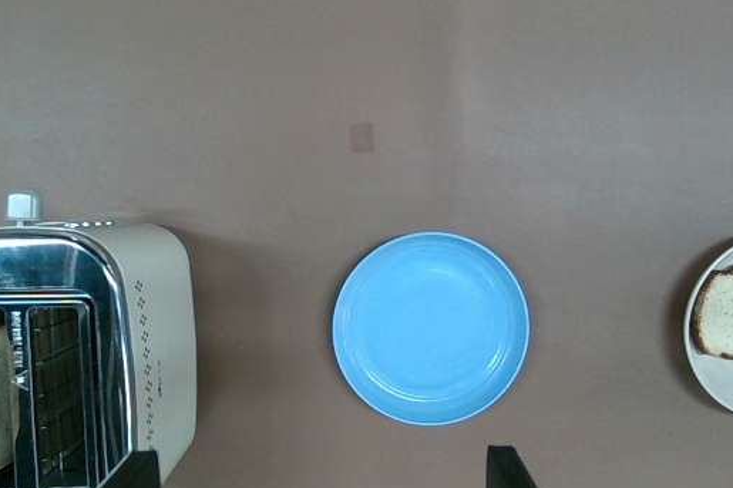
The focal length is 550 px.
claw alignment to the toaster: 7 inches left, then 0 inches up
range to the blue plate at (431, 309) from gripper tips: 16 inches
